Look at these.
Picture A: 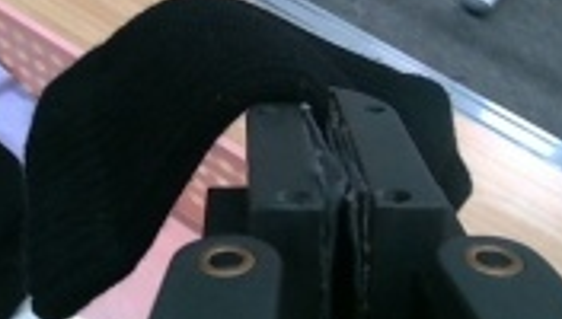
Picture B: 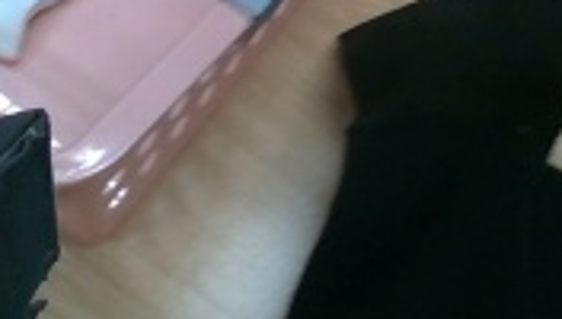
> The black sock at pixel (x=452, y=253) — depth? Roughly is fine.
240 millimetres.
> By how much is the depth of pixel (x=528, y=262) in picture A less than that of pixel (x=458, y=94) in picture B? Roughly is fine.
190 millimetres.
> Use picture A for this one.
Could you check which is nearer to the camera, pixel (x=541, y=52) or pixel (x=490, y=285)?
Pixel (x=490, y=285).
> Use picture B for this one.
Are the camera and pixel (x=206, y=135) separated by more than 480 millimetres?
No.
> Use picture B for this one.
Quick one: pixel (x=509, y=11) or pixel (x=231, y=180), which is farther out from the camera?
Pixel (x=509, y=11).
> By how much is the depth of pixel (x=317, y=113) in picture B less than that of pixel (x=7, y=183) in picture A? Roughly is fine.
137 millimetres.
